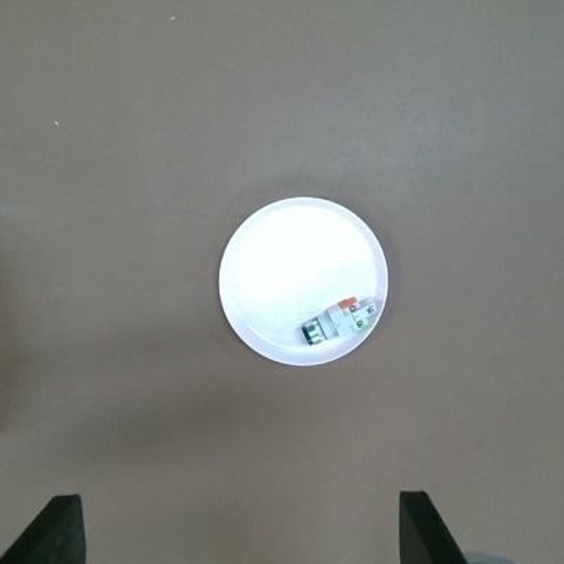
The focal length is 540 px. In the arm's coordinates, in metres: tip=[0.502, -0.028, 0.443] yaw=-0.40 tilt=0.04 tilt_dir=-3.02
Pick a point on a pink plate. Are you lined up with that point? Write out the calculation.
Pink plate: at (282, 271)
Spot straight below the gripper: (278, 306)
Gap right in the picture ≈ 0.005 m
Gap up in the picture ≈ 0.039 m
Picture right, in the arm's axes = (cos(yaw), sin(yaw)) = (cos(-0.40), sin(-0.40)) = (0.921, -0.389)
Picture up, in the arm's axes = (-sin(yaw), cos(yaw)) = (0.389, 0.921)
Move = gap right × picture right + gap up × picture up = 0.005 × (0.921, -0.389) + 0.039 × (0.389, 0.921) = (0.020, 0.034) m
Target = tip + move = (0.502, -0.028) + (0.020, 0.034) = (0.522, 0.006) m
Distance to move = √(0.020² + 0.034²) = 0.039 m
Lined up (within 0.02 m)? 0.039 ≥ 0.02, so no
